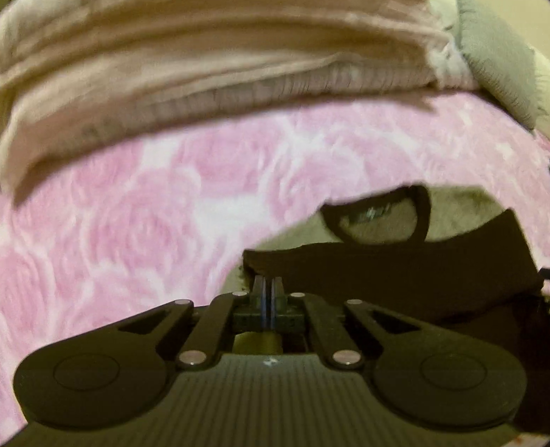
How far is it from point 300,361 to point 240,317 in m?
0.041

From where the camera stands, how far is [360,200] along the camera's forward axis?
0.279m

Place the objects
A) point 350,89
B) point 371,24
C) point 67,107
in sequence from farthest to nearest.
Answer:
point 350,89 → point 371,24 → point 67,107

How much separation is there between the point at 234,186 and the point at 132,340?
0.753ft

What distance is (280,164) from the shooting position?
304 mm

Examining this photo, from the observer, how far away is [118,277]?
0.702 feet

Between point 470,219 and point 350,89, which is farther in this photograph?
point 350,89

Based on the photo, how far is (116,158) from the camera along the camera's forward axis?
0.288 meters

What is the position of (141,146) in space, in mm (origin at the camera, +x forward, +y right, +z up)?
(300, -172, 99)

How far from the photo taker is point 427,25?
29.7 centimetres

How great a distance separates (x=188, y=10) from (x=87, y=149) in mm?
226

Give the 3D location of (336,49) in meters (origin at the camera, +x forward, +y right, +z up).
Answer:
(0.322, 0.091, 0.257)

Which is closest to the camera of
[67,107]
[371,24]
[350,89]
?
[67,107]

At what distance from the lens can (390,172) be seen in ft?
1.049

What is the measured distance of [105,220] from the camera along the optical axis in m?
0.243

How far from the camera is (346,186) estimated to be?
298 millimetres

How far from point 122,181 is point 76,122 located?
4.23 inches

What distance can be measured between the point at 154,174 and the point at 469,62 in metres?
0.772

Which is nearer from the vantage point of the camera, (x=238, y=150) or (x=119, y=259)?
(x=119, y=259)

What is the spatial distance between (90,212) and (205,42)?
0.241 metres

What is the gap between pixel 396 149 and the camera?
34.6 centimetres

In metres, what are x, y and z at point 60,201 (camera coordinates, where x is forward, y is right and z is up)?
(0.248, -0.266, 0.028)

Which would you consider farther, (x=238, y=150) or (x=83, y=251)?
(x=238, y=150)
